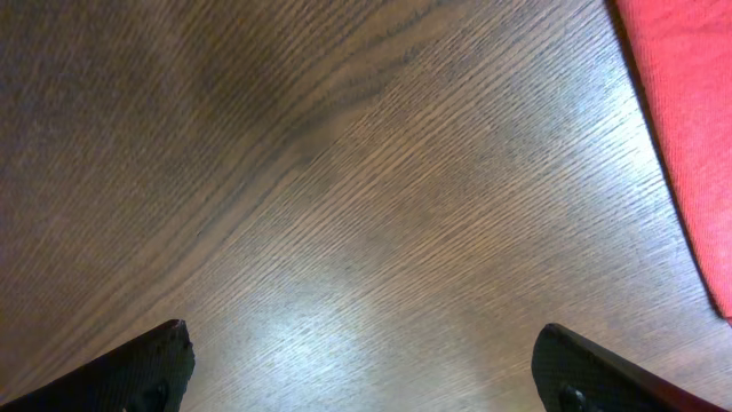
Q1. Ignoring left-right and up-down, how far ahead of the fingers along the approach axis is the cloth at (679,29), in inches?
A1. About 2.6 inches.

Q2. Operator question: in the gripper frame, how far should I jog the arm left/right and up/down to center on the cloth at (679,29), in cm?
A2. 10.7 centimeters right, 7.3 centimeters up.

